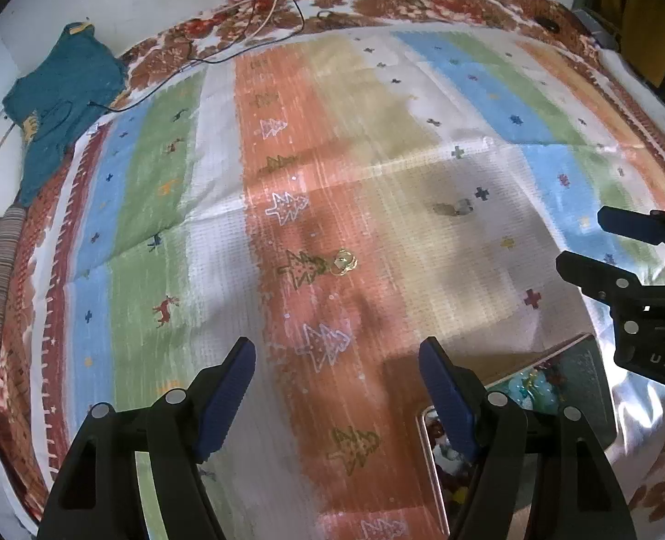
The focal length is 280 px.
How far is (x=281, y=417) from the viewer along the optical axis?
0.602ft

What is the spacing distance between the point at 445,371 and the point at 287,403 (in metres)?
0.136

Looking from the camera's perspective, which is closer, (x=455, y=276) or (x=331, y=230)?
(x=455, y=276)

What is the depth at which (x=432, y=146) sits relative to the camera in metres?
0.275

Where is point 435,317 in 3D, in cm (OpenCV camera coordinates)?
(8.2, 3.8, 21.3)

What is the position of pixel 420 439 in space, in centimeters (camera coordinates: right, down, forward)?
(6.4, 12.4, 17.3)

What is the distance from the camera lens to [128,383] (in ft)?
0.670

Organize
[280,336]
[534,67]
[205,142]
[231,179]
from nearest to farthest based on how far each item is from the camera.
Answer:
[280,336]
[231,179]
[205,142]
[534,67]

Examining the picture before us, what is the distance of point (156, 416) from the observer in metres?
0.064

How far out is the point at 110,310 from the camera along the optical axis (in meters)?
0.237

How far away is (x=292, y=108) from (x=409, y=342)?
1.017ft

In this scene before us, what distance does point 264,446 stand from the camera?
174 mm

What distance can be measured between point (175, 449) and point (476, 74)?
0.546 m

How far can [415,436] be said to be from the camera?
0.176 meters

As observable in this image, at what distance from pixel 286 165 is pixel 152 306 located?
20.0 centimetres

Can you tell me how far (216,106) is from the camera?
34.6 cm

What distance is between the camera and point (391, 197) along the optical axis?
0.849ft

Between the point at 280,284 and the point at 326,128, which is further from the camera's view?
the point at 326,128

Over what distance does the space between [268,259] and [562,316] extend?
10.81 inches

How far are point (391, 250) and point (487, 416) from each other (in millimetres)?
183

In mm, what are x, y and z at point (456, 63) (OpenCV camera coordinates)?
(211, -357, 357)

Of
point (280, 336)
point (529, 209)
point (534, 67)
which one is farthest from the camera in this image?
point (534, 67)
